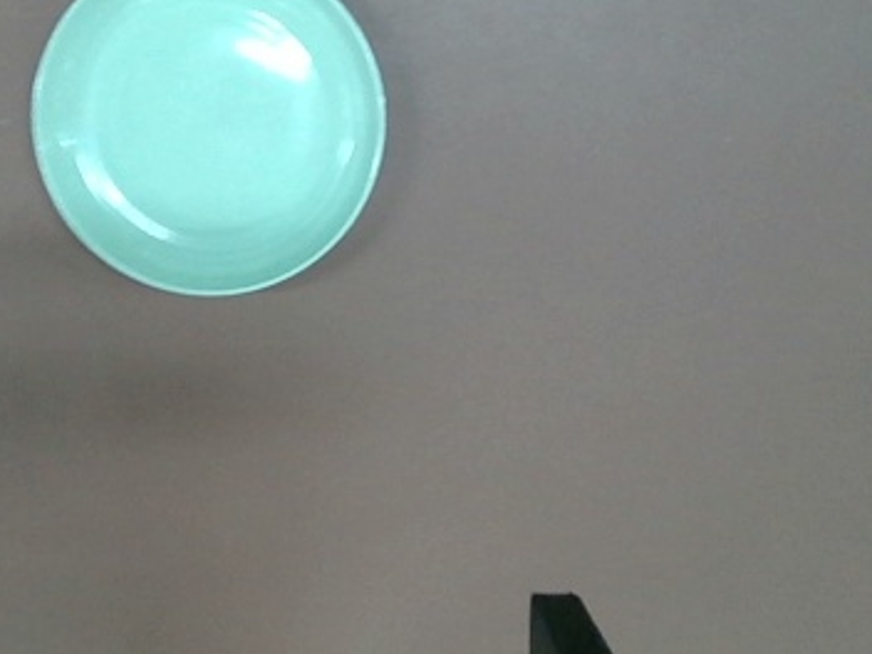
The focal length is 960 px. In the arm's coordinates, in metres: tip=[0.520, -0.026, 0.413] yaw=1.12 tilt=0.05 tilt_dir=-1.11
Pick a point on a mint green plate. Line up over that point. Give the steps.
Mint green plate: at (209, 112)
Where the gripper would land: (307, 258)
Error right in the picture ≈ -0.056 m
Error up in the picture ≈ 0.084 m
Picture right, in the arm's axes = (cos(yaw), sin(yaw)) = (cos(1.12), sin(1.12)) = (0.436, 0.900)
Picture up, in the arm's axes = (-sin(yaw), cos(yaw)) = (-0.900, 0.436)
Move = error right · picture right + error up · picture up = -0.056 · (0.436, 0.900) + 0.084 · (-0.900, 0.436) = (-0.100, -0.014) m
Target = tip + move = (0.520, -0.026) + (-0.100, -0.014) = (0.420, -0.040) m
Length of the move = √((-0.100)² + (-0.014)²) = 0.101 m
Already lined up (within 0.02 m)? 0.101 ≥ 0.02, so no
